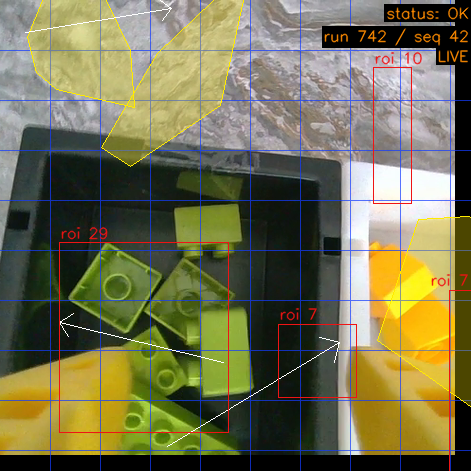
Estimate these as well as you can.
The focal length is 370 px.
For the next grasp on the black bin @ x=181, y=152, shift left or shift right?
Left
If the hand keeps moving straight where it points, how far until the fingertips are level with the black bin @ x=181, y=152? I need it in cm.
6.8 cm
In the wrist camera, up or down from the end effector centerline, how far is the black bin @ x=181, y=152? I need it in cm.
Up: 3.8 cm
